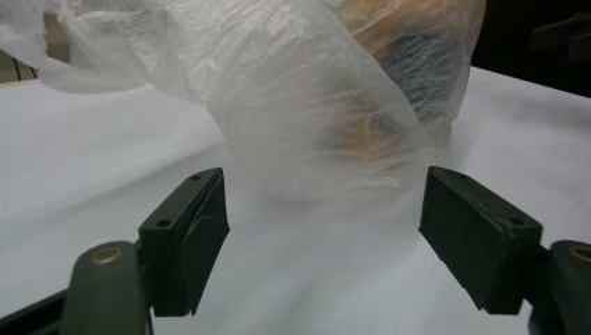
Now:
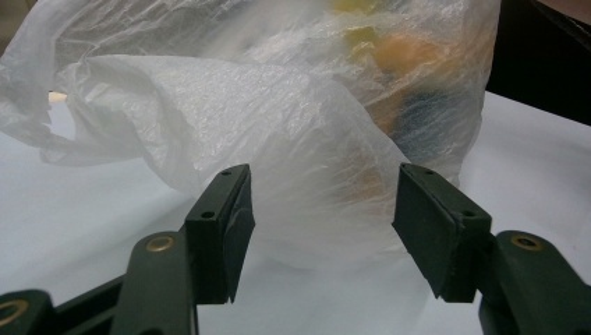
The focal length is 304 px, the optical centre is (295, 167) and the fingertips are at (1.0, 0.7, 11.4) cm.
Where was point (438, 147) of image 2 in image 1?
[423, 78]
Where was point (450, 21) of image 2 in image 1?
out of view
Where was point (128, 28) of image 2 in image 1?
out of view
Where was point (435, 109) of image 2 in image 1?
[419, 40]
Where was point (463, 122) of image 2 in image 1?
[448, 55]
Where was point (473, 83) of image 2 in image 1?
[456, 14]
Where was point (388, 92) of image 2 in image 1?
[371, 22]
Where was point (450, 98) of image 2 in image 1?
[434, 29]
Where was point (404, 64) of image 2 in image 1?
out of view
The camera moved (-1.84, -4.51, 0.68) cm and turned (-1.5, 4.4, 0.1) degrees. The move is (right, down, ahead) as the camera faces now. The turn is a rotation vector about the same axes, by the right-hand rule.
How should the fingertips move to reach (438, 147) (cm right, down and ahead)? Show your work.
Match in image 1: (423, 78)
Lens distortion: small
With the camera's turn undone = (423, 78) rotated by (1.5, -4.4, -0.1) degrees = (397, 72)
Shift in y = 72 - 147 = -75 px
Pixels from centre = 72 - 167 = -95 px
Depth = (focal length * move down - pixels from centre * move ahead) / shift = (304 * (-4.51) - (-95) * 0.68) / (-75) = (-1371.04 - (-64.6)) / (-75) = -1306.44 / (-75) = 17.4 cm
Right of the camera = (x - centre x) * depth / focal length = (438 - 295) * 17.4 / 304 = 8.2 cm
Down from the camera = (y - centre y) * depth / focal length = (147 - 167) * 17.4 / 304 = -1.1 cm
Offset = (right, down, depth) - fingertips = (8.2, -1.1, 17.4) - (1.0, 0.7, 11.4) = (7.2, -1.8, 6.0) cm
Would closing now pinch that exact spot? no
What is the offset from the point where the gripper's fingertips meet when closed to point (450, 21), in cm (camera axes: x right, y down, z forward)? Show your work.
Match in image 1: out of view, so can't triangulate
Estimated depth ≈ 16.0 cm
Right of the camera ≈ 8.3 cm
Down from the camera ≈ -7.8 cm
Offset = (right, down, depth) - fingertips = (8.3, -7.8, 16.0) - (1.0, 0.7, 11.4) = (7.3, -8.5, 4.6) cm
Would closing now pinch that exact spot? no
